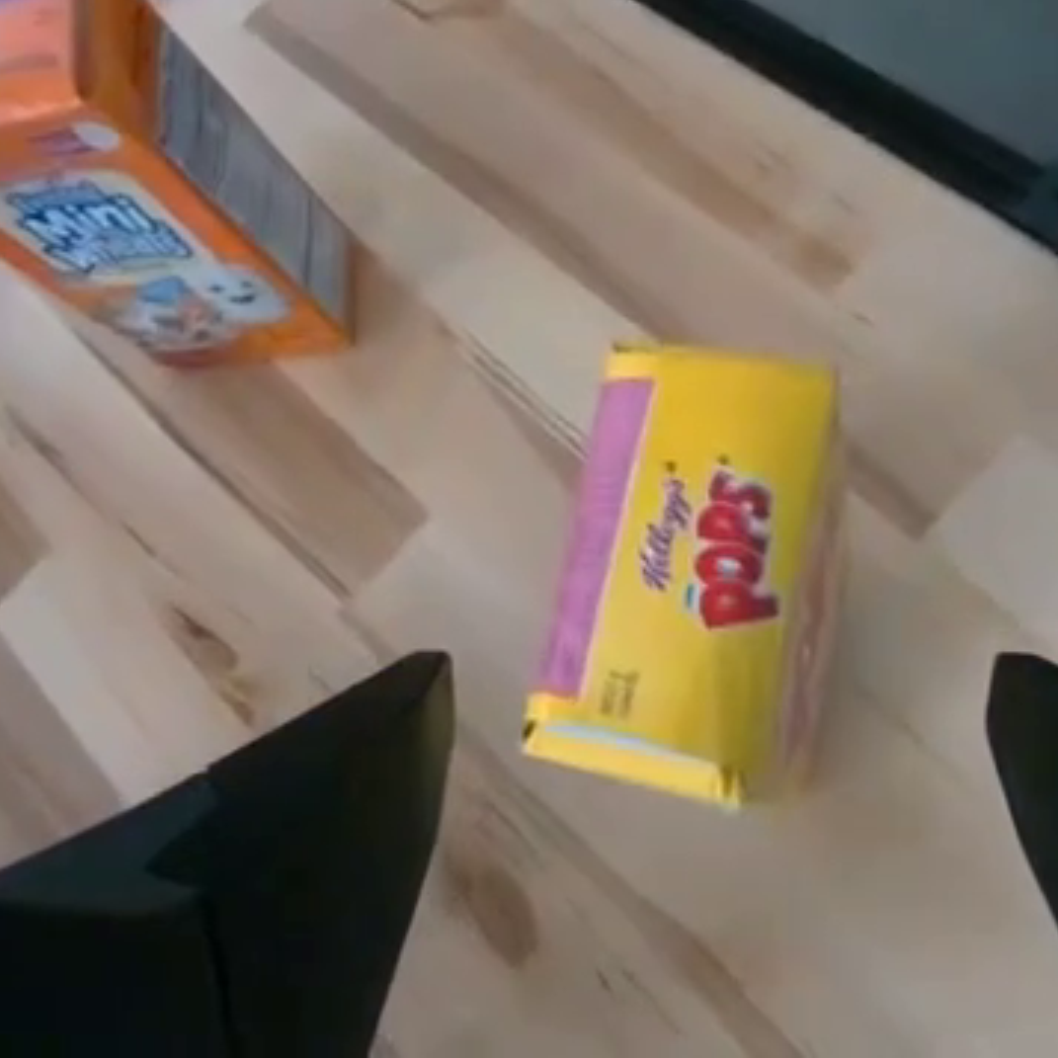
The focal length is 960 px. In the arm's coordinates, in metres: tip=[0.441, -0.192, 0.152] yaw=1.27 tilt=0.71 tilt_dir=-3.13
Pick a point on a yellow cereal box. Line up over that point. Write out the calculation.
Yellow cereal box: at (689, 567)
Spot straight below the gripper: (785, 742)
Gap right in the image ≈ -0.013 m
Gap up in the image ≈ 0.026 m
Image right, in the arm's axes = (cos(yaw), sin(yaw)) = (cos(1.27), sin(1.27)) = (0.296, 0.955)
Image up, in the arm's axes = (-sin(yaw), cos(yaw)) = (-0.955, 0.296)
Move = gap right × image right + gap up × image up = -0.013 × (0.296, 0.955) + 0.026 × (-0.955, 0.296) = (-0.029, -0.005) m
Goal = tip + move = (0.441, -0.192) + (-0.029, -0.005) = (0.412, -0.197) m
Length of the move = √((-0.029)² + (-0.005)²) = 0.029 m
Lined up to begin with (within 0.02 m)? 0.029 ≥ 0.02, so no
